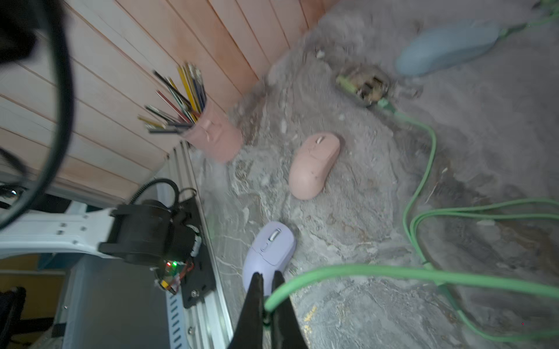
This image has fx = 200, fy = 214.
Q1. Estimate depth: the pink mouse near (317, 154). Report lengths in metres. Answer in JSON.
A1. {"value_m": 0.294}

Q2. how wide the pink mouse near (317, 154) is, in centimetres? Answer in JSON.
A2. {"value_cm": 5.7}

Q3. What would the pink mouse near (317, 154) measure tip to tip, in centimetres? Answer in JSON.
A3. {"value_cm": 10.8}

